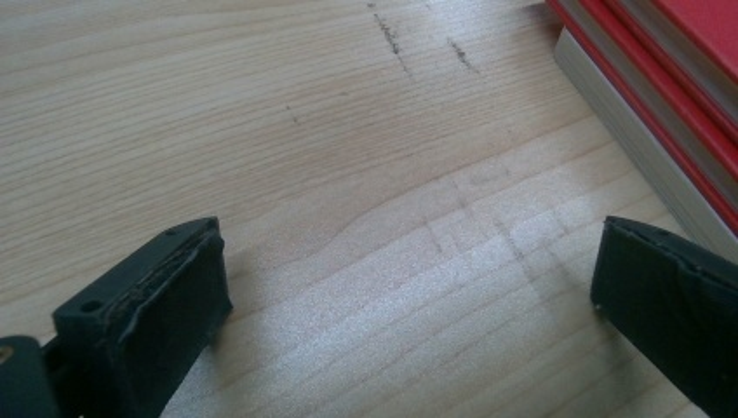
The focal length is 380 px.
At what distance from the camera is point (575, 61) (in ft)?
0.409

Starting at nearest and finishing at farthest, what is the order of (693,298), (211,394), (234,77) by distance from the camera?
1. (693,298)
2. (211,394)
3. (234,77)

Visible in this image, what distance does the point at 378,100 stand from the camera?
0.126 m

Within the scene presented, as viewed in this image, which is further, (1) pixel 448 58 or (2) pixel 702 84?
(1) pixel 448 58

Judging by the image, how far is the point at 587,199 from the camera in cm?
10.9

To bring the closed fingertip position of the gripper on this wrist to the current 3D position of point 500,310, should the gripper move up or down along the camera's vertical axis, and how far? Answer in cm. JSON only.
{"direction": "down", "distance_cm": 1.8}

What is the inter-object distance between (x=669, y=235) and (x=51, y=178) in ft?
0.524

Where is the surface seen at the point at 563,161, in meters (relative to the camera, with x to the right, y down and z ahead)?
(0.059, -0.015, 0.115)

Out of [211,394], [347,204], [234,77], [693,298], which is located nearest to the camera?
[693,298]

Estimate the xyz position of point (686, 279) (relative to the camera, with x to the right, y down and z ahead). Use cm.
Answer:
(5.3, 1.2, 6.2)

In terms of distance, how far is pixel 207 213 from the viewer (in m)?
0.108

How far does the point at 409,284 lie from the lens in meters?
0.098

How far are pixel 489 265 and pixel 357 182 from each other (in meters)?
0.044

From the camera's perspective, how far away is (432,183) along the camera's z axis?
11.2cm

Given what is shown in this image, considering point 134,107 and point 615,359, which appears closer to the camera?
point 615,359

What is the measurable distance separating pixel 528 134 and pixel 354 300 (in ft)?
0.246

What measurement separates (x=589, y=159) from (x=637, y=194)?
0.017 meters

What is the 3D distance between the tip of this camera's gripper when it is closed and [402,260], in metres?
0.014

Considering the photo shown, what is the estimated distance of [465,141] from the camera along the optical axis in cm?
11.8

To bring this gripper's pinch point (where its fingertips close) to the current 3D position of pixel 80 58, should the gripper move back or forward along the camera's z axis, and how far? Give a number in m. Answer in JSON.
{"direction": "forward", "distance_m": 0.022}

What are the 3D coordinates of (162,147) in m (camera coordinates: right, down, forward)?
(-0.065, -0.020, 0.118)

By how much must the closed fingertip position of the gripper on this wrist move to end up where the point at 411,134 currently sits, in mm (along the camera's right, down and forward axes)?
(4, -31, 6)

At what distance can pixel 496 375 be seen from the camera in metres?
0.089

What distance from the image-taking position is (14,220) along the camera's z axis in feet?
0.353

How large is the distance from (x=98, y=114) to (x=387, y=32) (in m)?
0.104

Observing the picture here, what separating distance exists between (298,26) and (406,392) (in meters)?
0.129
